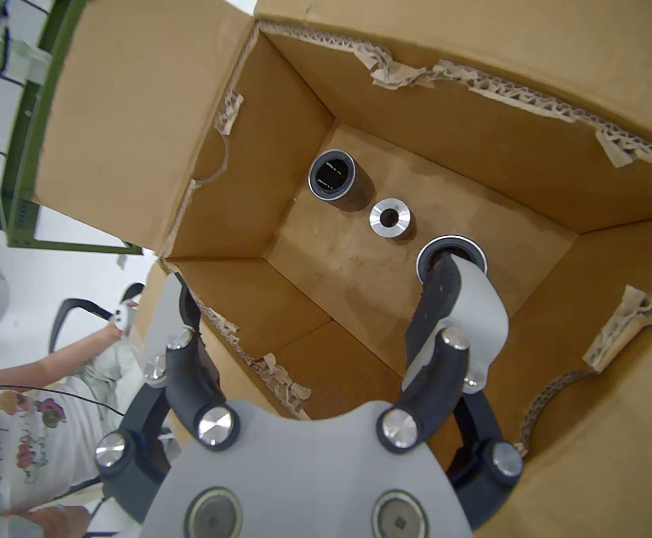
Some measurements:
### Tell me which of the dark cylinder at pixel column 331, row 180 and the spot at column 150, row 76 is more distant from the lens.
The dark cylinder at pixel column 331, row 180.

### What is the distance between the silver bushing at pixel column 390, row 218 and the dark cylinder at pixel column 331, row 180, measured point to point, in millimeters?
77 mm.

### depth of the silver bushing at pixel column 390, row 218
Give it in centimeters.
24.2 cm.

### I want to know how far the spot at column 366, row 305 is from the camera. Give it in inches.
11.6 in.

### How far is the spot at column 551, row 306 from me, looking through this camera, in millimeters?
174 mm.

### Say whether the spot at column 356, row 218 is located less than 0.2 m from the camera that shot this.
No.

